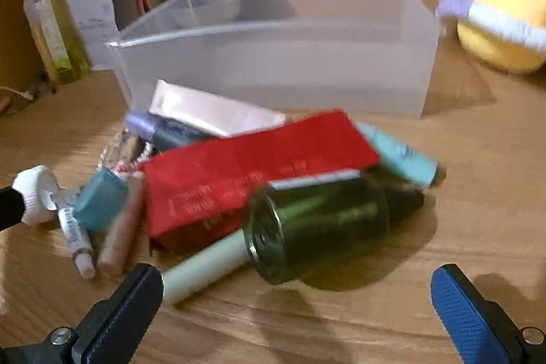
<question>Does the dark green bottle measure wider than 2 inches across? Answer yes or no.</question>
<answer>no</answer>
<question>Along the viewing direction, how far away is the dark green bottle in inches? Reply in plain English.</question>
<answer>Estimated at 4.6 inches.</answer>
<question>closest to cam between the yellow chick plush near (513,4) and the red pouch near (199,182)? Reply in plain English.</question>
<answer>That's the red pouch.</answer>
